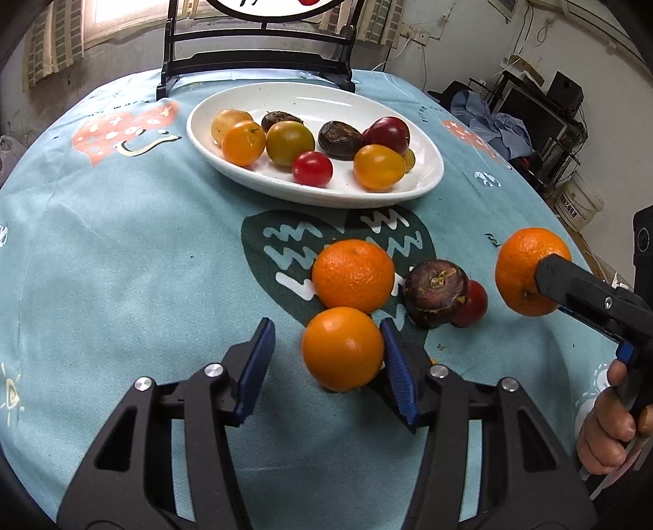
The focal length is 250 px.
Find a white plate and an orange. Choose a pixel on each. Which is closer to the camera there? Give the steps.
White plate: at (316, 104), depth ~ 29.4 cm
Orange: at (341, 341), depth ~ 9.7 cm
Depths: 9.7 < 29.4
Answer: orange
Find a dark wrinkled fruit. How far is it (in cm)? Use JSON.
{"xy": [436, 288], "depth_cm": 13.4}
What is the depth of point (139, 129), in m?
0.201
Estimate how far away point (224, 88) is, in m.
0.307
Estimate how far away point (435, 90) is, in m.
1.103
